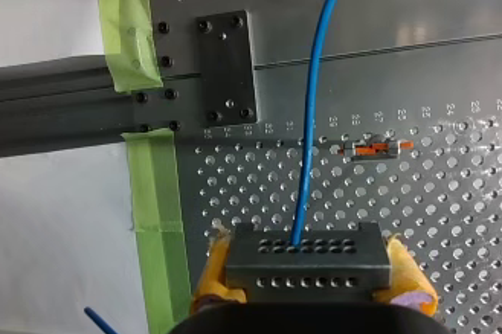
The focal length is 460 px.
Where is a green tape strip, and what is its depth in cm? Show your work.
Pixel: (150, 145)
Edges: (137, 240), (183, 234)
Apparent size = √((183 - 137)² + (240 - 234)²) = 46 px
True size ≈ 4.8 cm
Depth = focal length · true size / apparent size = 460 · 4.8 / 46 = 48.0 cm
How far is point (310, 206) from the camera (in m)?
0.422
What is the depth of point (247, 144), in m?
0.426
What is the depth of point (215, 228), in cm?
44.1
